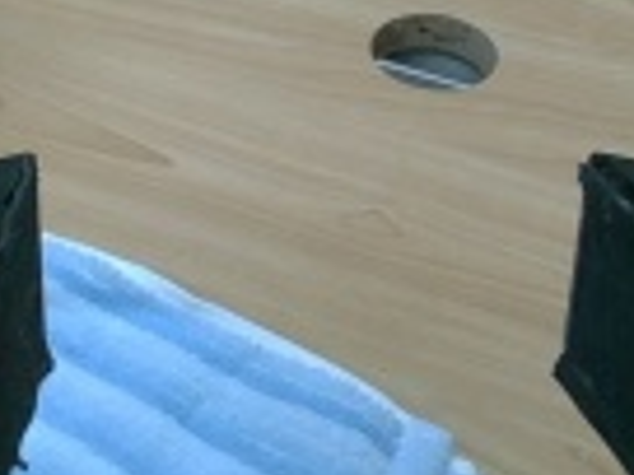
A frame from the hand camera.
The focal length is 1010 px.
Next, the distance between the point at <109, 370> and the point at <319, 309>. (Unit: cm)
7.0
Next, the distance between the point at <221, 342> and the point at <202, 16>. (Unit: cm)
17.9
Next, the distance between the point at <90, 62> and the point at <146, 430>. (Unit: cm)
17.5
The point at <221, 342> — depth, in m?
0.273
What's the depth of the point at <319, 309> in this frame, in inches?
12.1
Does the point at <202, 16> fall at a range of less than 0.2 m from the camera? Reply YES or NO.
NO
